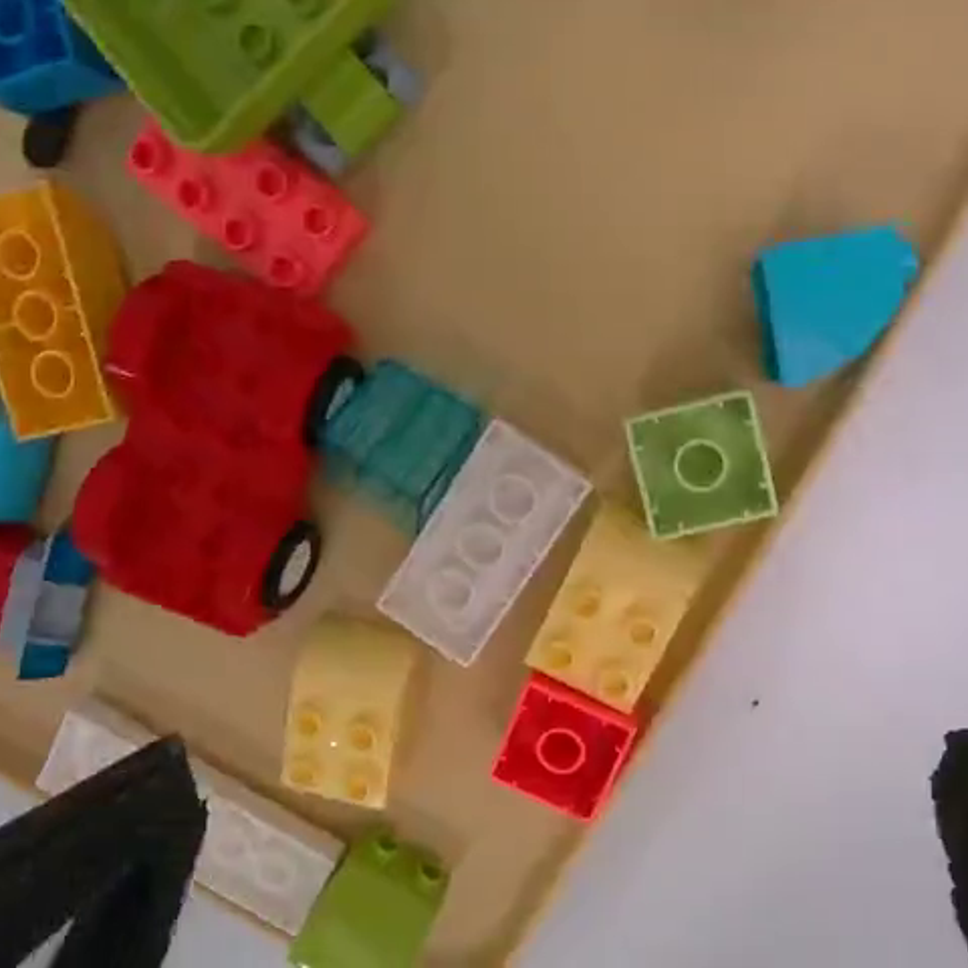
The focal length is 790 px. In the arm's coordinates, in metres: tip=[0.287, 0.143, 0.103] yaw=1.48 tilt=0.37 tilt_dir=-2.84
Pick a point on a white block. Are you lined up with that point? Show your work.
White block: at (515, 495)
Where the gripper would land: (632, 570)
Error right in the picture ≈ -0.032 m
Error up in the picture ≈ 0.019 m
Picture right, in the arm's axes = (cos(yaw), sin(yaw)) = (cos(1.48), sin(1.48)) = (0.091, 0.996)
Picture up, in the arm's axes = (-sin(yaw), cos(yaw)) = (-0.996, 0.091)
Move = error right × picture right + error up × picture up = -0.032 × (0.091, 0.996) + 0.019 × (-0.996, 0.091) = (-0.022, -0.030) m
Target = tip + move = (0.287, 0.143) + (-0.022, -0.030) = (0.265, 0.113) m
Length of the move = √((-0.022)² + (-0.030)²) = 0.037 m
Lined up (within 0.02 m)? 0.037 ≥ 0.02, so no
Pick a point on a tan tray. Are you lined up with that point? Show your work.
Tan tray: at (573, 202)
Where the gripper would land: (632, 570)
Error right in the picture ≈ -0.016 m
Error up in the picture ≈ 0.098 m
Picture right, in the arm's axes = (cos(yaw), sin(yaw)) = (cos(1.48), sin(1.48)) = (0.091, 0.996)
Picture up, in the arm's axes = (-sin(yaw), cos(yaw)) = (-0.996, 0.091)
Move = error right × picture right + error up × picture up = -0.016 × (0.091, 0.996) + 0.098 × (-0.996, 0.091) = (-0.099, -0.007) m
Target = tip + move = (0.287, 0.143) + (-0.099, -0.007) = (0.188, 0.136) m
Length of the move = √((-0.099)² + (-0.007)²) = 0.099 m
Lined up (within 0.02 m)? 0.099 ≥ 0.02, so no
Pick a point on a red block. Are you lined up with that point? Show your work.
Red block: at (569, 745)
Where the gripper would land: (632, 570)
Error right in the picture ≈ -0.017 m
Error up in the picture ≈ -0.049 m
Picture right, in the arm's axes = (cos(yaw), sin(yaw)) = (cos(1.48), sin(1.48)) = (0.091, 0.996)
Picture up, in the arm's axes = (-sin(yaw), cos(yaw)) = (-0.996, 0.091)
Move = error right × picture right + error up × picture up = -0.017 × (0.091, 0.996) + (-0.049) × (-0.996, 0.091) = (0.047, -0.021) m
Target = tip + move = (0.287, 0.143) + (0.047, -0.021) = (0.334, 0.122) m
Length of the move = √(0.047² + (-0.021)²) = 0.051 m
Lined up (within 0.02 m)? 0.051 ≥ 0.02, so no
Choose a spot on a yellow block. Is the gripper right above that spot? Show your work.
Yellow block: at (39, 257)
Where the gripper would land: (632, 570)
Error right in the picture ≈ -0.160 m
Error up in the picture ≈ 0.085 m
Picture right, in the arm's axes = (cos(yaw), sin(yaw)) = (cos(1.48), sin(1.48)) = (0.091, 0.996)
Picture up, in the arm's axes = (-sin(yaw), cos(yaw)) = (-0.996, 0.091)
Move = error right × picture right + error up × picture up = -0.160 × (0.091, 0.996) + 0.085 × (-0.996, 0.091) = (-0.099, -0.152) m
Target = tip + move = (0.287, 0.143) + (-0.099, -0.152) = (0.188, -0.009) m
Length of the move = √((-0.099)² + (-0.152)²) = 0.181 m
Lined up (within 0.02 m)? 0.181 ≥ 0.02, so no
